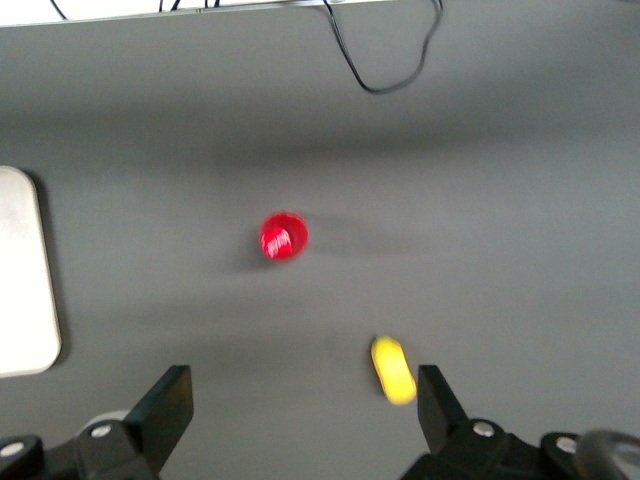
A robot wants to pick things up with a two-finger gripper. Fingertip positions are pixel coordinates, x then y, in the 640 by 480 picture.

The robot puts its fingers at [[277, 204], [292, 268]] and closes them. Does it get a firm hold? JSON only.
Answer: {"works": true}

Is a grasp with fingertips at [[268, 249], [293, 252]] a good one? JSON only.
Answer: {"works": false, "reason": "too_narrow"}

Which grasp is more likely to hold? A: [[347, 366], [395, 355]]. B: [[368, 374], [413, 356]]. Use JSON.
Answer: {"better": "B", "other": "finger_hits_object"}

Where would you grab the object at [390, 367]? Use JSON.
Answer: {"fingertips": [[369, 372], [412, 359]]}

